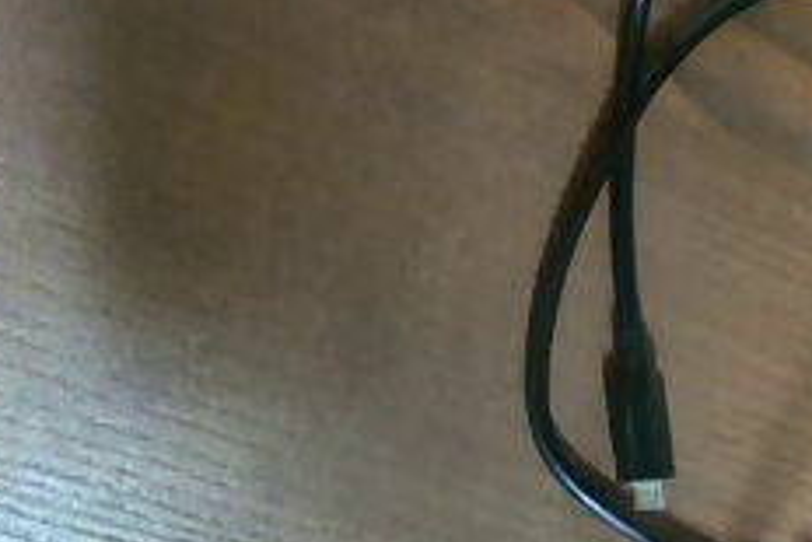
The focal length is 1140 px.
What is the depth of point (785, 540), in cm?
24.4
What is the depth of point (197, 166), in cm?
20.0
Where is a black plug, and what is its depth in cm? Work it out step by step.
Location: (628, 368)
Opposite edges: (627, 331), (649, 508)
Size in the image = √((649 − 627)² + (508 − 331)²) = 178 px
Real size ≈ 3.6 cm
Depth = focal length × real size / size in the image = 1140 × 3.6 / 178 = 23.1 cm
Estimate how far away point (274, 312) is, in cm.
20.6
